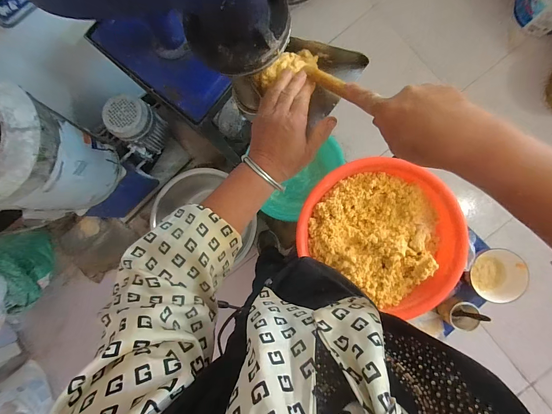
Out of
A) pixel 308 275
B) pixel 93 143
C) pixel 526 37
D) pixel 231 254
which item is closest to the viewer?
pixel 231 254

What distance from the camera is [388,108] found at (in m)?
0.283

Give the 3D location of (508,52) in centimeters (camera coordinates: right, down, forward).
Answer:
(119.8, -79.9, 144.2)

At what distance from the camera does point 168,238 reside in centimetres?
33.2

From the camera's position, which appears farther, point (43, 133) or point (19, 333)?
point (19, 333)

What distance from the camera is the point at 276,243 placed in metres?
1.390

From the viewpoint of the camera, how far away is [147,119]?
1103mm

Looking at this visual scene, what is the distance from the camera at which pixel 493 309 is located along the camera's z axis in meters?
1.330

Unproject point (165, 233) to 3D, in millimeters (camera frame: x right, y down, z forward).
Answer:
(-131, 32, 336)

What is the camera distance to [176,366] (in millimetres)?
230

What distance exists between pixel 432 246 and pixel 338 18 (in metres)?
1.498

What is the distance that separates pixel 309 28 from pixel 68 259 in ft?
6.098

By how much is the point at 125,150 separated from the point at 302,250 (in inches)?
34.77

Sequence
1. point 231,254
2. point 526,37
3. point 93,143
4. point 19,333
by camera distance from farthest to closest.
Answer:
point 19,333 → point 526,37 → point 93,143 → point 231,254

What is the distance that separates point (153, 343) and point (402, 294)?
72.5 cm

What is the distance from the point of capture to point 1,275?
130.2 cm

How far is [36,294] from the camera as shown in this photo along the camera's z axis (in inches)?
56.12

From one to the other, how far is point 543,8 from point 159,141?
188.1 cm

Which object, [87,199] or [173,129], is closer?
[87,199]

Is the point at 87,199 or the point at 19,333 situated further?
the point at 19,333

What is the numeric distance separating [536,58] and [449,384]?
198.8cm

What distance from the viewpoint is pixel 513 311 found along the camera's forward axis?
1.274 m

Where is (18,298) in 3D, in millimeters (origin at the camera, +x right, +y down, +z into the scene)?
(-1206, 426, 1332)
